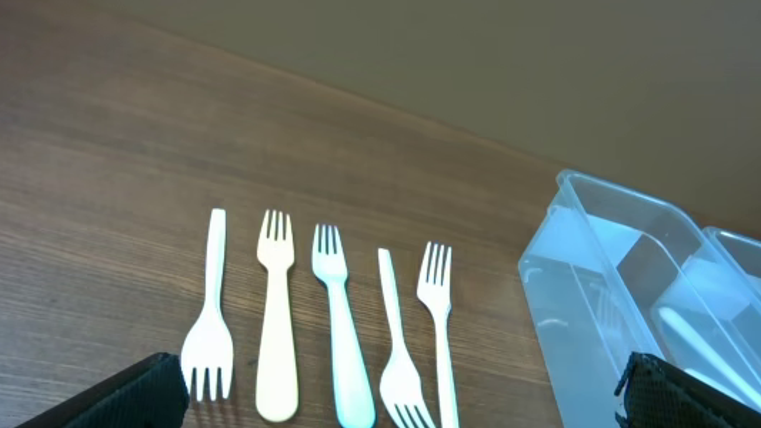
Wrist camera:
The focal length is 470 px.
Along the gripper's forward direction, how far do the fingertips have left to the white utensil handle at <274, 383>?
11.6 cm.

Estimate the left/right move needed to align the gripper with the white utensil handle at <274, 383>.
Left 7.3 cm.

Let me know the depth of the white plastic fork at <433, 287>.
35.9 cm.

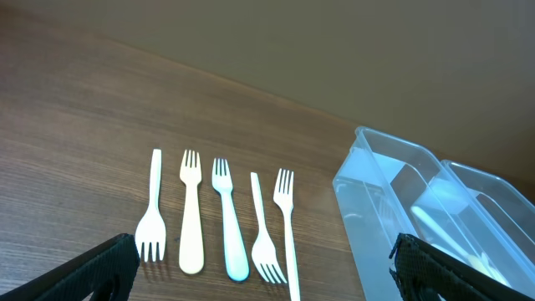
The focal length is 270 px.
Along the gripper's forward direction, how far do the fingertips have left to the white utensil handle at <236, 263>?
11.5 cm.

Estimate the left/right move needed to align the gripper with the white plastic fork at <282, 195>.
Right 1.9 cm.

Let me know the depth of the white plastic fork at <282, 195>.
35.9 cm.

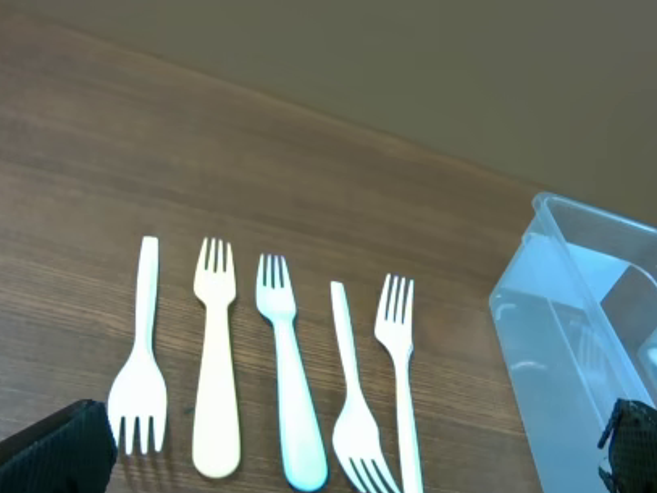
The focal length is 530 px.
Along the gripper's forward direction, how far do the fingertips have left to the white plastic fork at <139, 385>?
13.0 cm.

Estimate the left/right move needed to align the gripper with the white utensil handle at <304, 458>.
Left 3.0 cm.

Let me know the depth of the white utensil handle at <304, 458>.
25.9 cm.

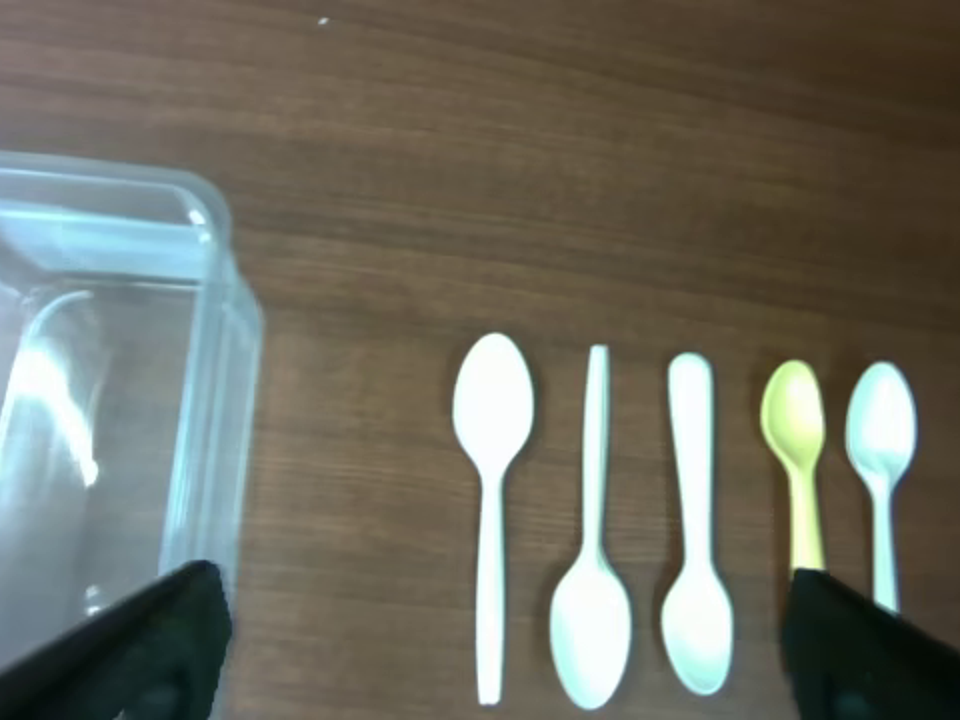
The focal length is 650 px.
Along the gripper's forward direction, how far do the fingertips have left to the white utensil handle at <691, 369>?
22.9 cm.

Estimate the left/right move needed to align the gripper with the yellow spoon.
Right 14.4 cm.

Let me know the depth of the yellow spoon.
32.6 cm.

